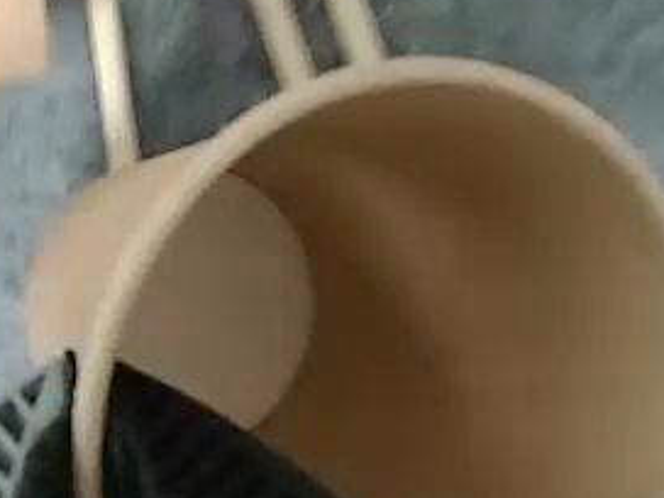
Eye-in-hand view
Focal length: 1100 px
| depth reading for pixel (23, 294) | 21.4 cm. |
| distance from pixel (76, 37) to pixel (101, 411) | 11.3 cm. |
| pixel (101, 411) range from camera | 11.6 cm. |
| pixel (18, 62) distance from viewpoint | 16.5 cm. |
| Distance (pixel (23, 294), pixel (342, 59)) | 7.8 cm. |
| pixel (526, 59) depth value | 22.2 cm. |
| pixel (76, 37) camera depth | 21.0 cm. |
